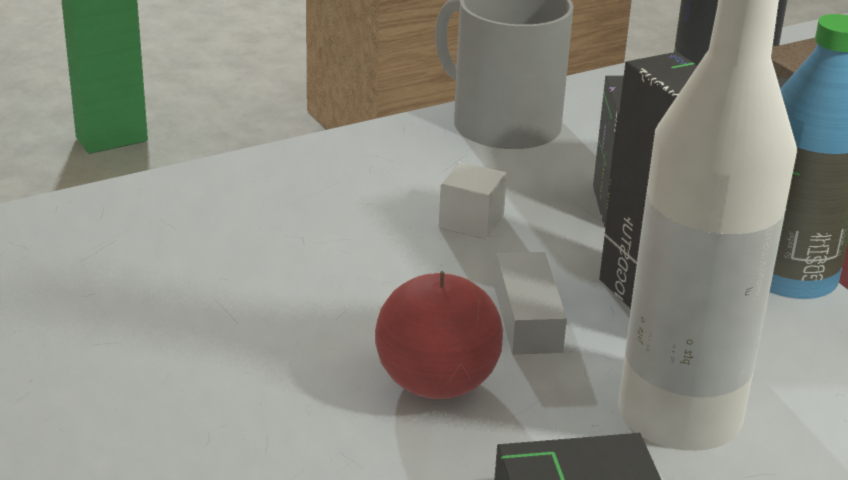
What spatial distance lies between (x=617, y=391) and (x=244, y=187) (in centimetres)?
34.9

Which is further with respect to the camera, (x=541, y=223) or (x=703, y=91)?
(x=541, y=223)

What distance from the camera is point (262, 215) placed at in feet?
3.452

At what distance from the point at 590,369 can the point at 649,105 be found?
170 millimetres

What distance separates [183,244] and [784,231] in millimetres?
415

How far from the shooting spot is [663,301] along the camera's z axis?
31.50 inches

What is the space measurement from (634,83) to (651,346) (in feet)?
0.589

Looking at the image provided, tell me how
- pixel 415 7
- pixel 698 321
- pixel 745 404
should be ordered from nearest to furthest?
pixel 698 321
pixel 745 404
pixel 415 7

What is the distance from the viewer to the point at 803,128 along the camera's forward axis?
3.022ft

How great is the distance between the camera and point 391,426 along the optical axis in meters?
0.853

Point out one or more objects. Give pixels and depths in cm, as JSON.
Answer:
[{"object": "bottle", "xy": [817, 169], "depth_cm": 93.0}, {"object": "mug", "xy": [508, 69], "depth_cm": 111.6}]

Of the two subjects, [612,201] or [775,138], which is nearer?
[775,138]

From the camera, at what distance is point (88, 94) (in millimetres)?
2305

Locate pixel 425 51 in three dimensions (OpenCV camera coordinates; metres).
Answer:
(0.002, -0.297, 2.257)

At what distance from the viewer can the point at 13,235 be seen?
101.7 centimetres

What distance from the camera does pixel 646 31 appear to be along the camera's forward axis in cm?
287.0

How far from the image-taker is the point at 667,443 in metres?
0.844

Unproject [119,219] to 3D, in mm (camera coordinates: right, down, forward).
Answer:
(-221, -15, 1040)
